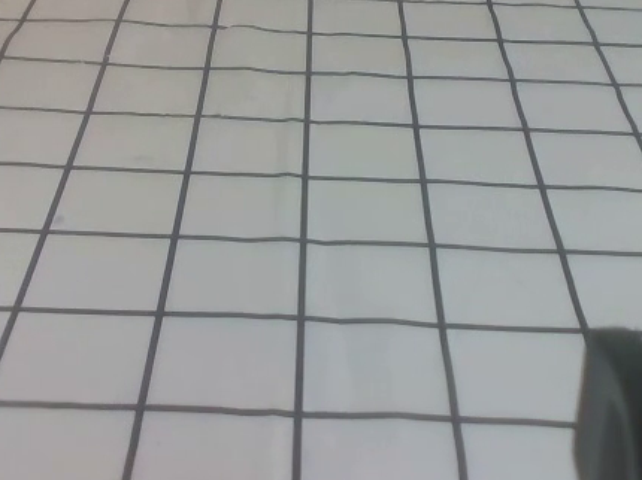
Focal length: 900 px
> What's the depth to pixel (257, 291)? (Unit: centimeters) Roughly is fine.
31 cm
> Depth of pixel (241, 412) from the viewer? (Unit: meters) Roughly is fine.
0.27 m
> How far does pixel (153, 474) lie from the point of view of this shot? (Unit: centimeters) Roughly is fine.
25 cm
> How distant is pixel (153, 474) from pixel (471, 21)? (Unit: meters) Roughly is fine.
0.30 m
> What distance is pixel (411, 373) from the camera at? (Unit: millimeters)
285 mm
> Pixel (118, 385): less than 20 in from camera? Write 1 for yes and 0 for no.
1
